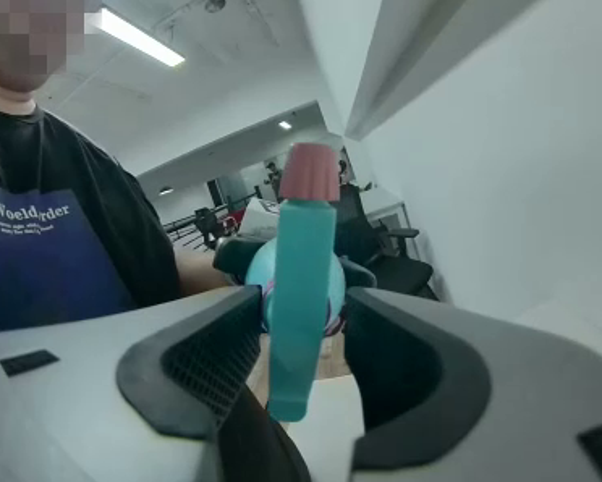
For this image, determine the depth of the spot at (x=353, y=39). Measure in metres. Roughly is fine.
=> 0.61 metres
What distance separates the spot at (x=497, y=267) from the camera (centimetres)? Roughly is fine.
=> 65 centimetres
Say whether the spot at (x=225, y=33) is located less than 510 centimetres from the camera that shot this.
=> Yes
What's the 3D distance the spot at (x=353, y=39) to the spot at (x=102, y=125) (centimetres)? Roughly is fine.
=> 511 centimetres
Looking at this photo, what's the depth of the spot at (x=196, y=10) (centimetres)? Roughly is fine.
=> 172 centimetres
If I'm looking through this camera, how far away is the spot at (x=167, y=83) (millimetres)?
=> 3115 millimetres
